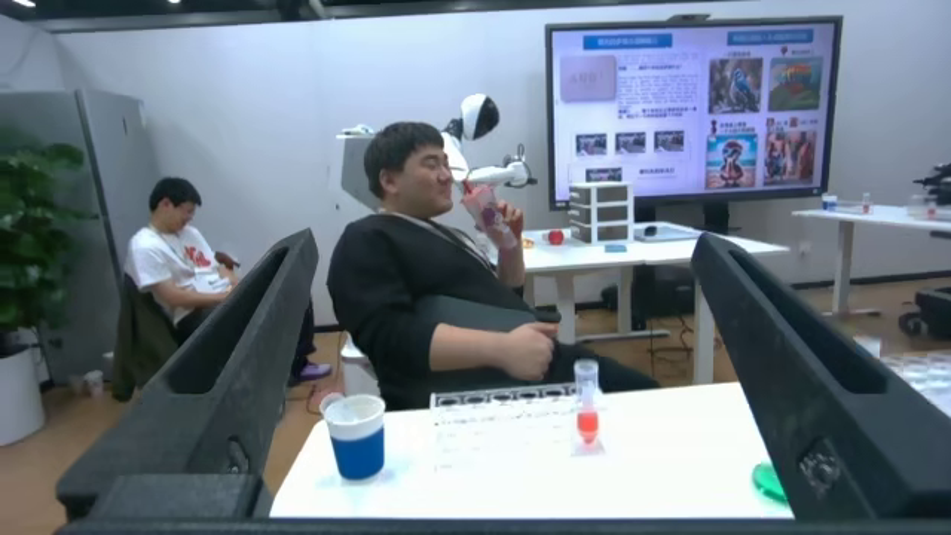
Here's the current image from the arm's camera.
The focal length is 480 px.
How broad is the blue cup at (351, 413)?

Maybe 6 centimeters.

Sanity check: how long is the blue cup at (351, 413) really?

I'd put the blue cup at (351, 413) at 10 centimeters.

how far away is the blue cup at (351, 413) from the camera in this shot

Roughly 61 centimeters.

